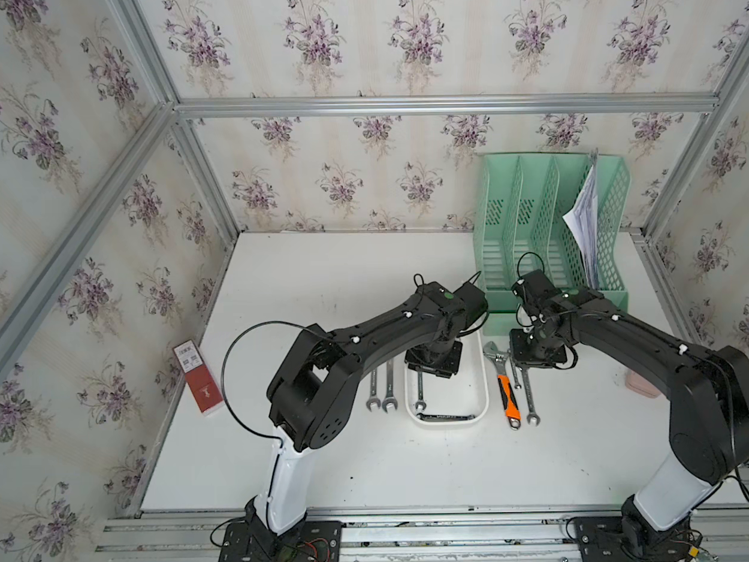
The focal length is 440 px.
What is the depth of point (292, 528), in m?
0.638
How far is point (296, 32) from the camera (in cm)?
87.6
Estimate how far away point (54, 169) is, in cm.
68.0
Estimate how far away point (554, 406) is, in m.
0.904
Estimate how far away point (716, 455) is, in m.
0.458
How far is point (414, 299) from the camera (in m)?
0.653
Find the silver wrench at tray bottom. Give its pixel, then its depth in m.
(425, 417), 0.892 m
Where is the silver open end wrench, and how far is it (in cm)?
(532, 416), 89.3 cm
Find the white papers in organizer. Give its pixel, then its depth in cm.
(582, 216), 88.3 cm
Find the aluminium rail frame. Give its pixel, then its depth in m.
(387, 555), 0.741 m
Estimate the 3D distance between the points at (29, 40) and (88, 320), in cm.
43.3
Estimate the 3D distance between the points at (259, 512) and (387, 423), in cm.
31.6
